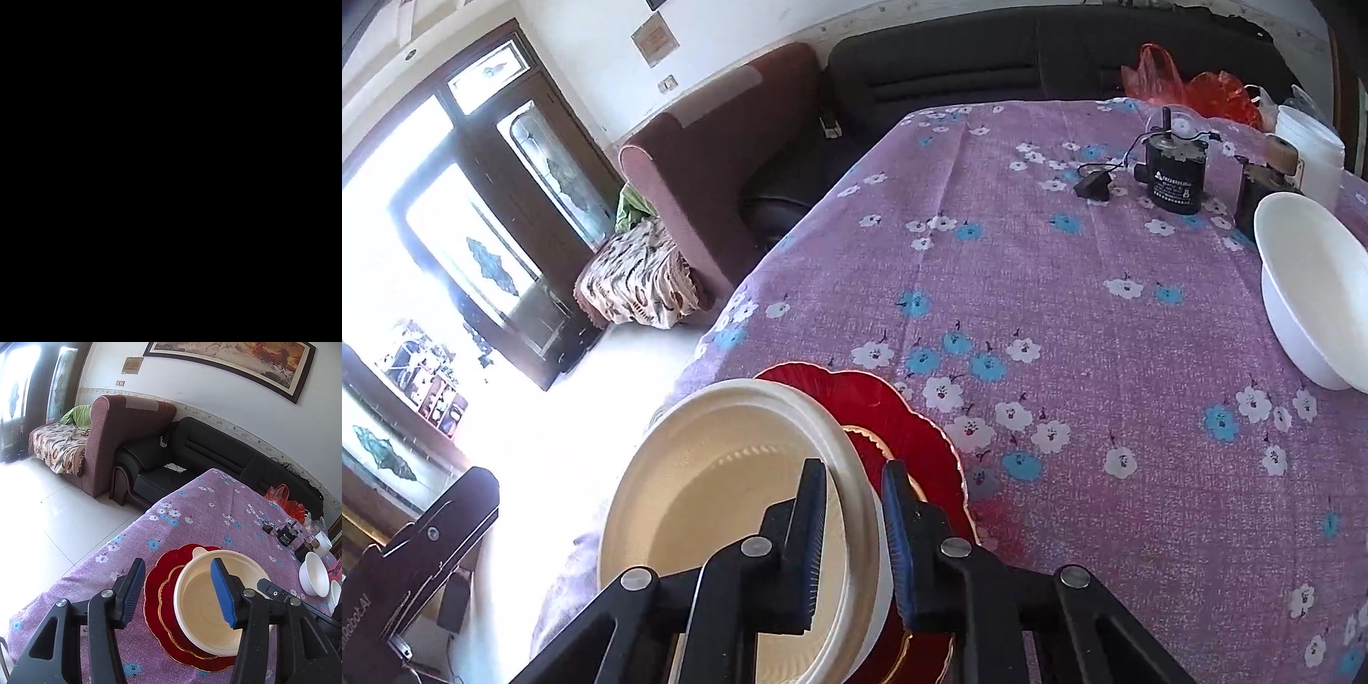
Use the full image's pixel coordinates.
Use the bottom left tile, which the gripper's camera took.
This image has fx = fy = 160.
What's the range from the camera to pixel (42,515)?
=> Close to 1066 mm.
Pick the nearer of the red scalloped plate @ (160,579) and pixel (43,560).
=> Should be the red scalloped plate @ (160,579).
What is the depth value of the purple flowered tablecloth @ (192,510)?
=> Maybe 390 mm.
